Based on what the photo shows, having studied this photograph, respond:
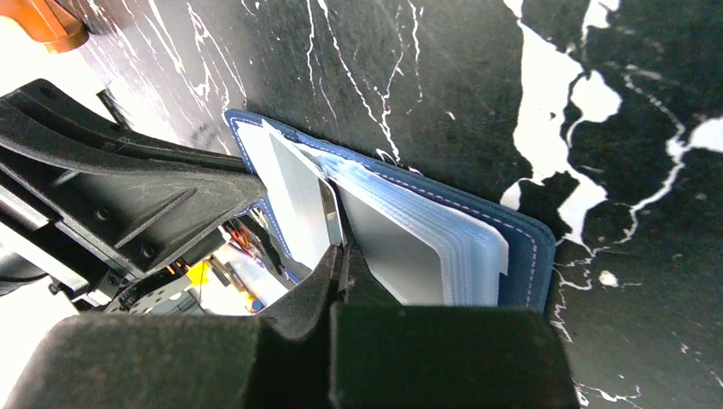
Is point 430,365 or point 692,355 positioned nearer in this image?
point 430,365

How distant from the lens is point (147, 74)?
27.4 centimetres

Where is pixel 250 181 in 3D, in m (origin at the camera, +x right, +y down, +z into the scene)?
(-0.059, -0.014, 0.196)

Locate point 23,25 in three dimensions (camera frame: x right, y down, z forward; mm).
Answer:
(-302, -163, 328)

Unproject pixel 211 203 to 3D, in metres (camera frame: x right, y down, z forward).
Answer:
(-0.081, -0.003, 0.198)

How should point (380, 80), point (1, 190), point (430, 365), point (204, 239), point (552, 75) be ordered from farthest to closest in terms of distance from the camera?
1. point (204, 239)
2. point (1, 190)
3. point (380, 80)
4. point (552, 75)
5. point (430, 365)

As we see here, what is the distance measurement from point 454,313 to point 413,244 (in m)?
0.090

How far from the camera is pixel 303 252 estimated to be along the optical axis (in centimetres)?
21.4

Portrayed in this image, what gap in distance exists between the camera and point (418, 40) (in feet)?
0.262

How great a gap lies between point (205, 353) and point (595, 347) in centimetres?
10.6

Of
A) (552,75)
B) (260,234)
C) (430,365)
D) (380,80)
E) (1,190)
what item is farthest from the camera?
(260,234)

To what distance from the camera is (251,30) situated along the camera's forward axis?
0.418ft

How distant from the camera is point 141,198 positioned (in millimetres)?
187

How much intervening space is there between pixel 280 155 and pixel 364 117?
0.064 m

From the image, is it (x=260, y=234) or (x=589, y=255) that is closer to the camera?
(x=589, y=255)

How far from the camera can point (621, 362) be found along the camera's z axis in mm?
96

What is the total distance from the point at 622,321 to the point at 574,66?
0.063 meters

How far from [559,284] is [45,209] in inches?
8.17

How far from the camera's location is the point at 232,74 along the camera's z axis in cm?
16.2

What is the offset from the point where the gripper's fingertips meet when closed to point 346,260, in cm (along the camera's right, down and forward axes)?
(0.3, 0.0, -2.7)

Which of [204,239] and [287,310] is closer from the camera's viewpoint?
[287,310]

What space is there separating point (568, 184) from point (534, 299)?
39 millimetres

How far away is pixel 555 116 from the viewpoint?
6.8 cm

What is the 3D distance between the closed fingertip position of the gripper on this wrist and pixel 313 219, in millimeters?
33

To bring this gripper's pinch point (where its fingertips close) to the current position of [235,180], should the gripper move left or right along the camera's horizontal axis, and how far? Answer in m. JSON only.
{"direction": "left", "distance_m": 0.058}

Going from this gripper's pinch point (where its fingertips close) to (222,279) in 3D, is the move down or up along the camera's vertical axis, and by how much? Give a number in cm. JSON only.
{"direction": "down", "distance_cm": 17.6}

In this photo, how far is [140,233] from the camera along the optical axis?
0.646ft
